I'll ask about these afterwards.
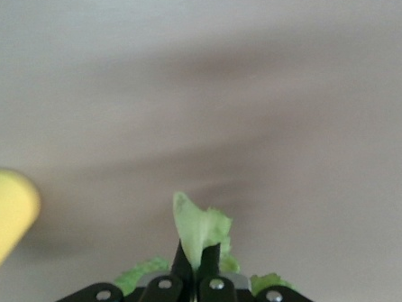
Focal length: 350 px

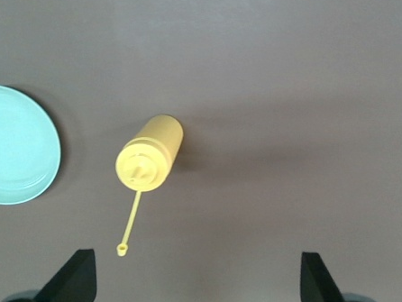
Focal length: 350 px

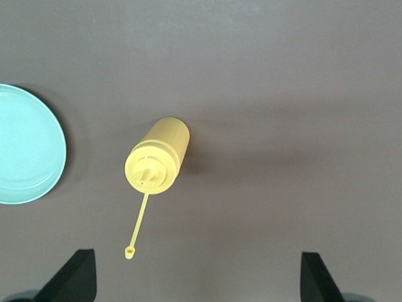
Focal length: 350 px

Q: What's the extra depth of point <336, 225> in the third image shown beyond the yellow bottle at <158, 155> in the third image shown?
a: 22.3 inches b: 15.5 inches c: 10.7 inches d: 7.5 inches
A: d: 7.5 inches
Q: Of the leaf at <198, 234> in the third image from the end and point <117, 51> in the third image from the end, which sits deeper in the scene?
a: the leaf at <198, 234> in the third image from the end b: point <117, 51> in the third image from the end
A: b: point <117, 51> in the third image from the end
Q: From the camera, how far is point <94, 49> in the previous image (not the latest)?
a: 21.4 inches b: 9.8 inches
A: a: 21.4 inches
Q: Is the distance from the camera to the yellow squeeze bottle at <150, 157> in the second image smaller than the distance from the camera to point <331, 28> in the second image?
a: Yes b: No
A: a: Yes
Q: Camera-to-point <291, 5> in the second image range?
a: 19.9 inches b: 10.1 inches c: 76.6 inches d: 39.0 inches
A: a: 19.9 inches
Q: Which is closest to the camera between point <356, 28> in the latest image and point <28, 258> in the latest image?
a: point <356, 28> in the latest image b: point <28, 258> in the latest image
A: a: point <356, 28> in the latest image
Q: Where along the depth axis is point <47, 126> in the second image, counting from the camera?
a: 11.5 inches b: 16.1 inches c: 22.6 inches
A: c: 22.6 inches
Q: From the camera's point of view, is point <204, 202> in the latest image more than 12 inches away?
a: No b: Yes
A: b: Yes
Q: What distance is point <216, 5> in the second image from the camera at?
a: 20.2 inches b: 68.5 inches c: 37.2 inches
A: a: 20.2 inches
